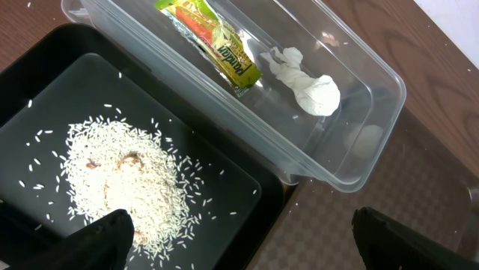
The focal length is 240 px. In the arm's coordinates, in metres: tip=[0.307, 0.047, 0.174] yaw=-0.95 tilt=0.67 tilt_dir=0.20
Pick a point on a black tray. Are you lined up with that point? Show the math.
Black tray: pixel (63, 75)
Where the gripper would land if it went straight down: (188, 189)
Gap right in the picture ≈ -0.130 m
Gap up in the picture ≈ 0.115 m
Picture right, in the arm's axes = (cos(yaw), sin(yaw)) = (cos(-0.95), sin(-0.95)) = (0.582, -0.813)
Picture up, in the arm's axes = (-sin(yaw), cos(yaw)) = (0.813, 0.582)
Move = gap right × picture right + gap up × picture up = -0.130 × (0.582, -0.813) + 0.115 × (0.813, 0.582) = (0.018, 0.173) m
Goal = tip + move = (0.307, 0.047) + (0.018, 0.173) = (0.325, 0.220) m
Distance to move = √(0.018² + 0.173²) = 0.174 m
Lined up (within 0.02 m)? 0.174 ≥ 0.02, so no
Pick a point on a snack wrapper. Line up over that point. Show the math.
Snack wrapper: pixel (200, 25)
Where the gripper would land if it went straight down: (188, 189)
Gap right in the picture ≈ 0.003 m
Gap up in the picture ≈ 0.182 m
Picture right, in the arm's axes = (cos(yaw), sin(yaw)) = (cos(-0.95), sin(-0.95)) = (0.582, -0.813)
Picture up, in the arm's axes = (-sin(yaw), cos(yaw)) = (0.813, 0.582)
Move = gap right × picture right + gap up × picture up = 0.003 × (0.582, -0.813) + 0.182 × (0.813, 0.582) = (0.150, 0.103) m
Goal = tip + move = (0.307, 0.047) + (0.150, 0.103) = (0.457, 0.150) m
Distance to move = √(0.150² + 0.103²) = 0.182 m
Lined up before moving (within 0.02 m)? 0.182 ≥ 0.02, so no
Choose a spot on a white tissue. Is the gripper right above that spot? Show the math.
White tissue: pixel (316, 91)
Where the gripper would land if it went straight down: (188, 189)
Gap right in the picture ≈ 0.133 m
Gap up in the picture ≈ 0.110 m
Picture right, in the arm's axes = (cos(yaw), sin(yaw)) = (cos(-0.95), sin(-0.95)) = (0.582, -0.813)
Picture up, in the arm's axes = (-sin(yaw), cos(yaw)) = (0.813, 0.582)
Move = gap right × picture right + gap up × picture up = 0.133 × (0.582, -0.813) + 0.110 × (0.813, 0.582) = (0.167, -0.044) m
Goal = tip + move = (0.307, 0.047) + (0.167, -0.044) = (0.474, 0.003) m
Distance to move = √(0.167² + (-0.044)²) = 0.173 m
Lined up (within 0.02 m)? 0.173 ≥ 0.02, so no
